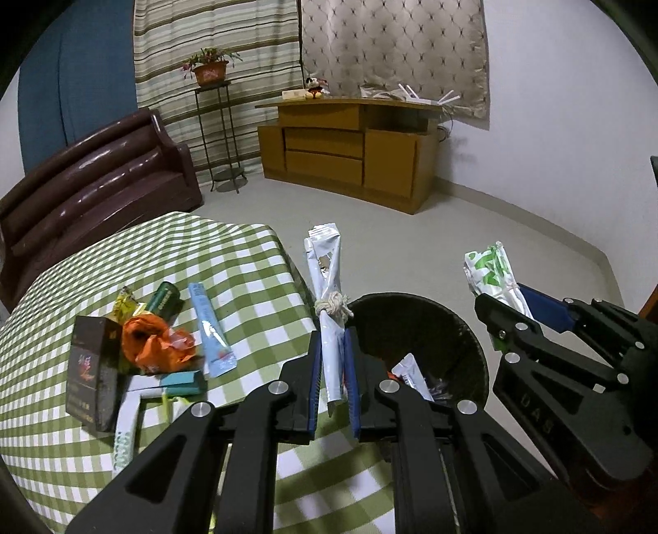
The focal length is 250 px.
closer to camera (the spot at pixel (446,421) vs the spot at pixel (207,382)): the spot at pixel (446,421)
distance the spot at pixel (446,421) to the spot at pixel (207,382): 148mm
farther object (the spot at pixel (176,332) | the spot at pixel (399,134)): the spot at pixel (399,134)
depth of the spot at pixel (481,220): 1446mm
dist the spot at pixel (248,74) to the spot at pixel (499,402): 2693mm
the spot at pixel (481,220) distance from the spot at pixel (176,332): 1750mm
